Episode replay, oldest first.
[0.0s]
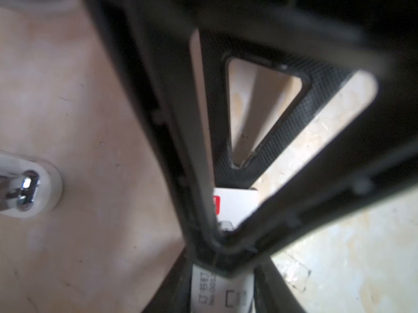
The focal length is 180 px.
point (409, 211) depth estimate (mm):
96
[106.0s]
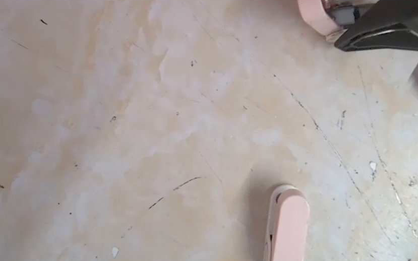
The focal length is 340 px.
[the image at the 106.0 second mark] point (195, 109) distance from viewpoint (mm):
288
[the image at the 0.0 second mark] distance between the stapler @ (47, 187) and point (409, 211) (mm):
203
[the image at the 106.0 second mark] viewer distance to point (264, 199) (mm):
282
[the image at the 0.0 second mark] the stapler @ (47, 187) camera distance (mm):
100
